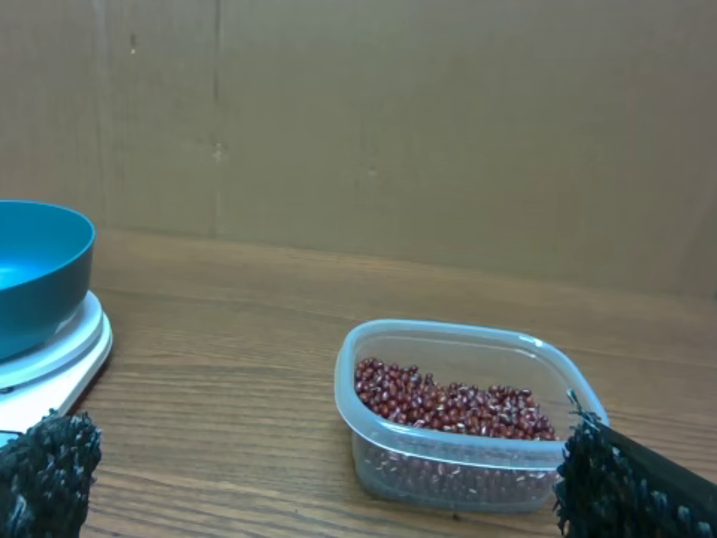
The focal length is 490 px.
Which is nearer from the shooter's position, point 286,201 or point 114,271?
point 114,271

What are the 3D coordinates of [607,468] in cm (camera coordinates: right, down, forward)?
(4.3, 3.5, 8.6)

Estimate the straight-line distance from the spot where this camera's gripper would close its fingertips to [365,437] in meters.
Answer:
0.176

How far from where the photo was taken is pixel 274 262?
58.5 centimetres

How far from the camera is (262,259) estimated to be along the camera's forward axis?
1.935 feet

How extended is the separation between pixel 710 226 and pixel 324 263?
472 millimetres

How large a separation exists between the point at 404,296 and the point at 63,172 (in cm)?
45.6

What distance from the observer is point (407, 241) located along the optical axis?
2.050 ft

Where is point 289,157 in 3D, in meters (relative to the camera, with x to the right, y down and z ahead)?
(-0.085, -0.135, 0.583)

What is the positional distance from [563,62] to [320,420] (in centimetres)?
45.5

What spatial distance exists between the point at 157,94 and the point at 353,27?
0.239 meters

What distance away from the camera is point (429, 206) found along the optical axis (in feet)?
1.984

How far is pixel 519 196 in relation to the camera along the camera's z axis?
597 mm

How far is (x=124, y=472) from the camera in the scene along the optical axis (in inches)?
11.52

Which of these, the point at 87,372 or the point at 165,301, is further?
the point at 165,301

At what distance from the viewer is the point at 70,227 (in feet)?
1.264

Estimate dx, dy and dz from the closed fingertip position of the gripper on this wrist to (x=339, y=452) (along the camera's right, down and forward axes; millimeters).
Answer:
(-8, 90, 236)

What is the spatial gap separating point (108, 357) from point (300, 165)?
1.024 feet

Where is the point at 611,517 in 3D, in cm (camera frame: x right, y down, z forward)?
(4.4, 4.3, 8.6)

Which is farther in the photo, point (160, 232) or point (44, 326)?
point (160, 232)

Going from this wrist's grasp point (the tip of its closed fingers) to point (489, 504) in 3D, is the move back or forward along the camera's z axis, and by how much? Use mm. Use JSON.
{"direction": "forward", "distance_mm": 193}

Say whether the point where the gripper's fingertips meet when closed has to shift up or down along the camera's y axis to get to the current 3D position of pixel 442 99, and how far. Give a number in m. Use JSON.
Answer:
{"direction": "up", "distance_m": 0.226}

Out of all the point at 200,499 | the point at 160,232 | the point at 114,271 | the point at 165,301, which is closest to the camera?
the point at 200,499

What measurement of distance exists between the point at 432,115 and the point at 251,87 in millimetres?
210

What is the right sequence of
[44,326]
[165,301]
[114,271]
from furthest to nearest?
[114,271] → [165,301] → [44,326]

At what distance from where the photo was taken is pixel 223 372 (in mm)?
389

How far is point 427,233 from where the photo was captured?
0.620m
